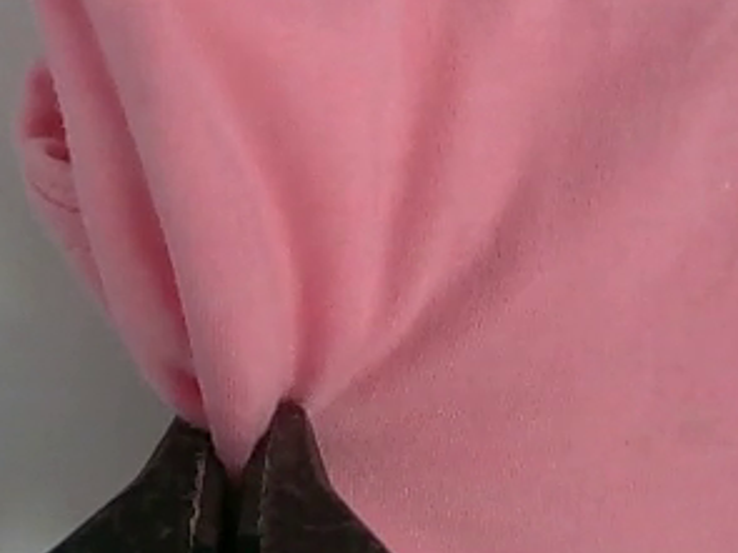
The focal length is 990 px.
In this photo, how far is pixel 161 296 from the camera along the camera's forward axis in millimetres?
129

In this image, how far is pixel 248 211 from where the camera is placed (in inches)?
5.03

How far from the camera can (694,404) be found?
170mm

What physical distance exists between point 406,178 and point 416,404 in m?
0.034

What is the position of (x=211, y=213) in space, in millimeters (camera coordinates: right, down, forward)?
(-20, -8, 125)

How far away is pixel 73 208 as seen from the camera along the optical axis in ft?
0.417

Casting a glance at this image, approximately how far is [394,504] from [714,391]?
0.060m

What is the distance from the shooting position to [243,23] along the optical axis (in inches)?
4.90

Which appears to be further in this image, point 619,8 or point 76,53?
point 619,8

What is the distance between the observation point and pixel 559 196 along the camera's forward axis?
15.5 centimetres

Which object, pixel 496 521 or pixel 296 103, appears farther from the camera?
pixel 496 521

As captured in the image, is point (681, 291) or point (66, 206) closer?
point (66, 206)

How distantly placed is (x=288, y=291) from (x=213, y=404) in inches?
0.72

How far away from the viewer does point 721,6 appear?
15.9cm

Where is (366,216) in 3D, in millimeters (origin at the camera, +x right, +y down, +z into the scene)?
(-1, -8, 141)

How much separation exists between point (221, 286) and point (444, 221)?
39mm

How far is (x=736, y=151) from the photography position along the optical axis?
165mm

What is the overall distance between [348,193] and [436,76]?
2.2 cm

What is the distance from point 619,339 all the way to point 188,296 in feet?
0.241

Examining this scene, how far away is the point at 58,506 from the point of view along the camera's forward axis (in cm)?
14.9

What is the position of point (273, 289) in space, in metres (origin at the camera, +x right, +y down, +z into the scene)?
(-0.013, 0.002, 0.131)
